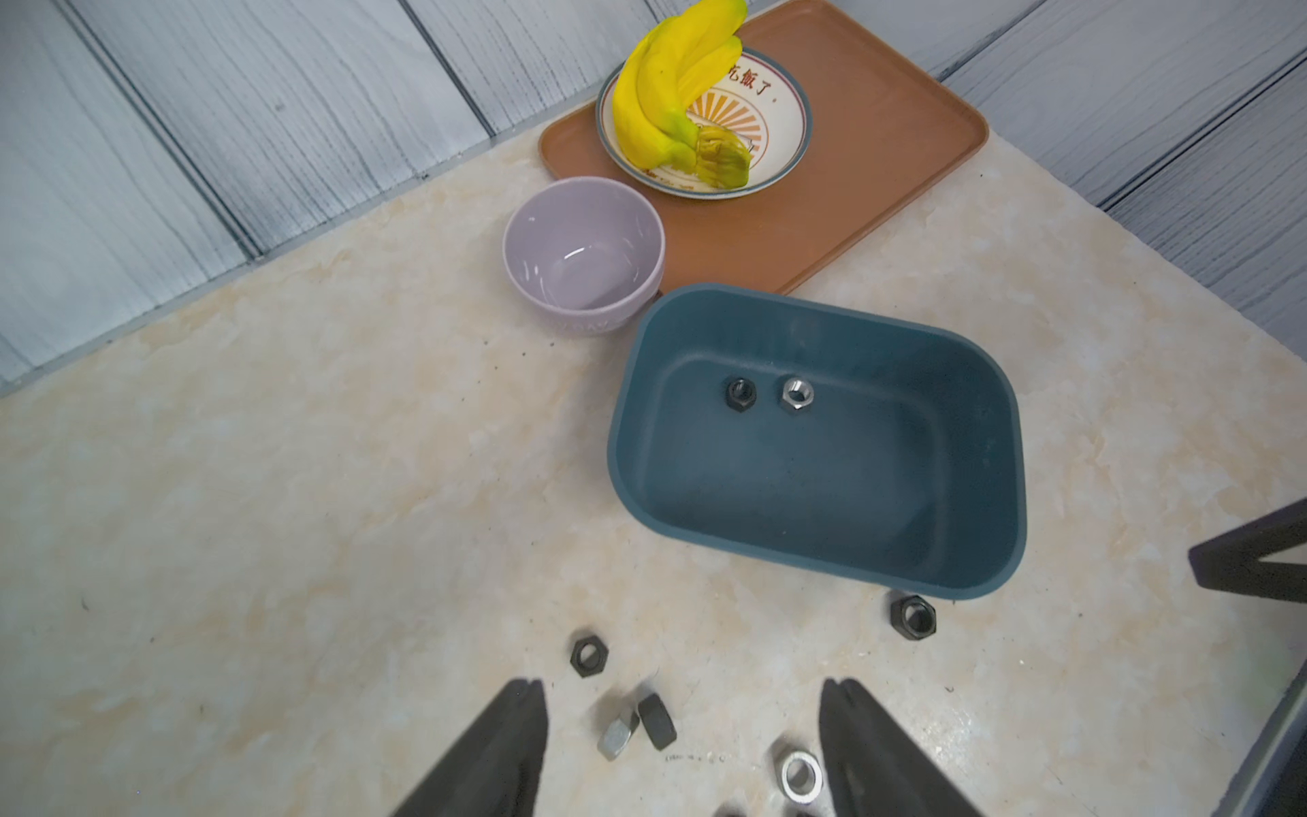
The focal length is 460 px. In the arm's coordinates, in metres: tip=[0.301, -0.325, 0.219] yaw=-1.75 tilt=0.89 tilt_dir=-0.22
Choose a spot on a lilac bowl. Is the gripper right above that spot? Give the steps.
Lilac bowl: at (583, 254)
Where the gripper would land: (652, 663)
Error right in the image: about -0.058 m
Error up in the image: about 0.277 m
Image right, in the arm's axes = (cos(yaw), sin(yaw)) = (cos(-1.75), sin(-1.75)) = (-0.178, -0.984)
Image up, in the arm's axes = (-sin(yaw), cos(yaw)) = (0.984, -0.178)
Move = error right * image right + error up * image up = -0.058 * (-0.178, -0.984) + 0.277 * (0.984, -0.178) = (0.283, 0.008) m
New position = tip + move = (0.301, -0.325) + (0.283, 0.008) = (0.584, -0.317) m
Distance to move = sqrt(0.283^2 + 0.008^2) = 0.283 m
Lined up (within 0.02 m)? 0.283 >= 0.02, so no
